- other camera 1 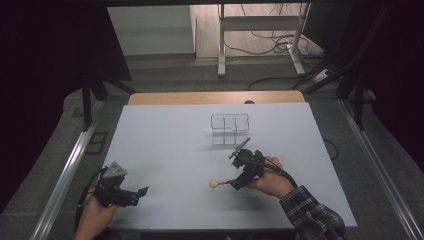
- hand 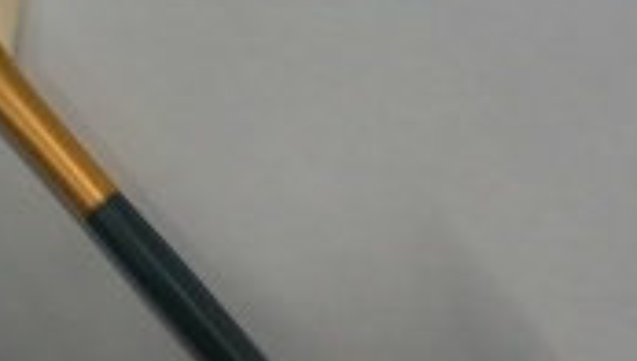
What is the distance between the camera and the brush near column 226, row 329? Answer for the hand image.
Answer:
12.8 centimetres
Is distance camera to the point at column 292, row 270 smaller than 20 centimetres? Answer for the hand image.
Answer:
yes
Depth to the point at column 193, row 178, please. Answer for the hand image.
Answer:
13.4 centimetres
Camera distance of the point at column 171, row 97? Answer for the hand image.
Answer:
13.6 centimetres
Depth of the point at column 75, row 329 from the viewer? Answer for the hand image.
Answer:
12.8 centimetres
